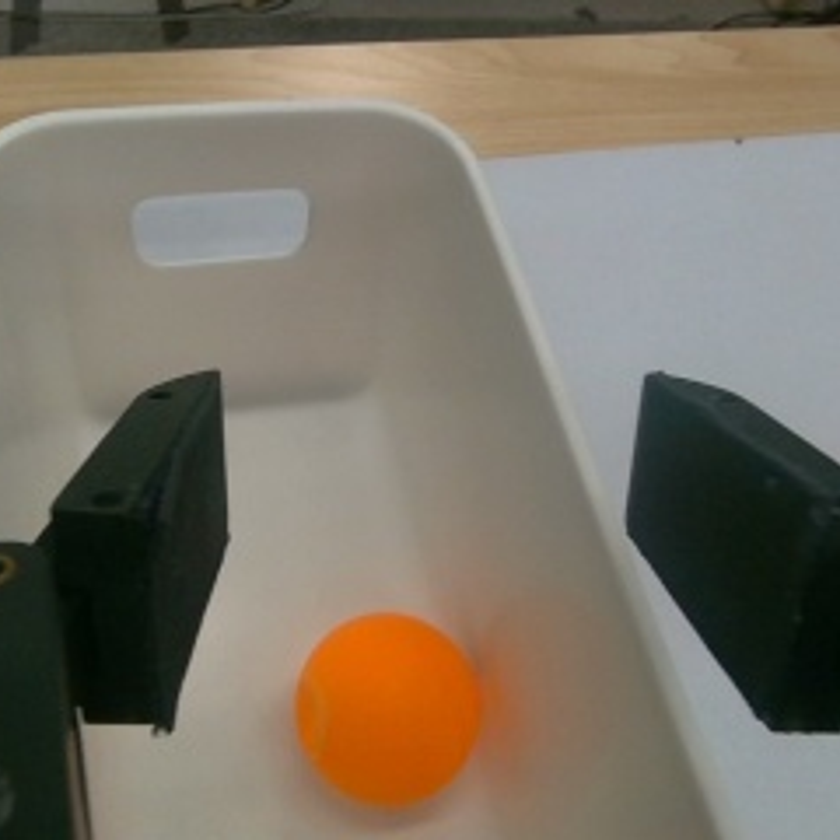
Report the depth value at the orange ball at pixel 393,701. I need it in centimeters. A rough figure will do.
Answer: 17 cm
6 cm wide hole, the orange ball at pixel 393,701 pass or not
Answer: yep
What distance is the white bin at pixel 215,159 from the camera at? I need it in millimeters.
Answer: 161 mm
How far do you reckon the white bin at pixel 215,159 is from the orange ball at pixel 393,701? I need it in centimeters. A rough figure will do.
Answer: 12 cm
